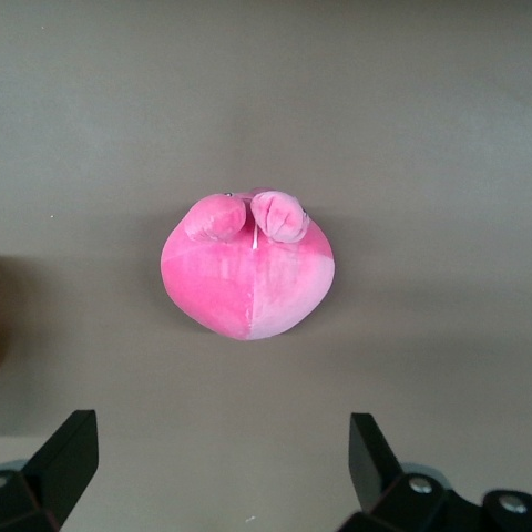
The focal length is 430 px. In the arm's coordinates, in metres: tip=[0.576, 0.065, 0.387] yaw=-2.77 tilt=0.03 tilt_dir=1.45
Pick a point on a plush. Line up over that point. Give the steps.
Plush: pixel (247, 265)
Spot straight below the gripper: (246, 293)
Gap right in the picture ≈ 0.002 m
Gap up in the picture ≈ 0.027 m
Picture right, in the arm's axes = (cos(yaw), sin(yaw)) = (cos(-2.77), sin(-2.77)) = (-0.932, -0.363)
Picture up, in the arm's axes = (-sin(yaw), cos(yaw)) = (0.363, -0.932)
Move = gap right · picture right + gap up · picture up = 0.002 · (-0.932, -0.363) + 0.027 · (0.363, -0.932) = (0.008, -0.026) m
New position = tip + move = (0.576, 0.065) + (0.008, -0.026) = (0.584, 0.039) m
Distance to move = √(0.008² + (-0.026)²) = 0.027 m
Lined up to begin with (within 0.02 m)? 0.027 ≥ 0.02, so no
